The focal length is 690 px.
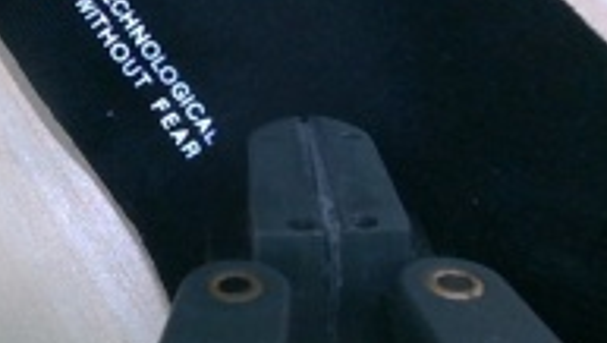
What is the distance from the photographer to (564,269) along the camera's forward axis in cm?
9.9

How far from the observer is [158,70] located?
10.1cm

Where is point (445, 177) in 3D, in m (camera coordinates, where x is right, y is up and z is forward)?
(0.020, -0.001, 0.102)

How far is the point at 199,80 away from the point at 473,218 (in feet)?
0.146

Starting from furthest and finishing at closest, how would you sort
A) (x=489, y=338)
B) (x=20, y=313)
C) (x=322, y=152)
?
(x=20, y=313) > (x=322, y=152) > (x=489, y=338)

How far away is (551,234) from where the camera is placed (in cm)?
10.1

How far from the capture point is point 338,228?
0.068m

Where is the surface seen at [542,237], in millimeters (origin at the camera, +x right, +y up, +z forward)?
(34, -9, 100)

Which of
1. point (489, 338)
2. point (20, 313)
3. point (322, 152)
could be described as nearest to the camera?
point (489, 338)

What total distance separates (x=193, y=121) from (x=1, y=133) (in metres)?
0.039

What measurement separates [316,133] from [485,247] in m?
0.030

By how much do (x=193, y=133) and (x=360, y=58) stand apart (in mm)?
28

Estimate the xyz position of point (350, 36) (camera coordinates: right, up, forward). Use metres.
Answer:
(0.007, 0.021, 0.107)

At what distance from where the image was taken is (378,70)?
10.6 centimetres

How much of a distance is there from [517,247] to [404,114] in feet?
0.081

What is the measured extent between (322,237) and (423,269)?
0.010m

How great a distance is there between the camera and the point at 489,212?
101 millimetres

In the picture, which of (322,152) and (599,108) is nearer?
(322,152)

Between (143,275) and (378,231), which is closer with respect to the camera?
(378,231)

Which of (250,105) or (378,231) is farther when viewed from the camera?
(250,105)

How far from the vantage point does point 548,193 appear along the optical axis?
10.2cm

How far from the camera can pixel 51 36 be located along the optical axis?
104 millimetres

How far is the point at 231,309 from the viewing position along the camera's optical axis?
0.062 m
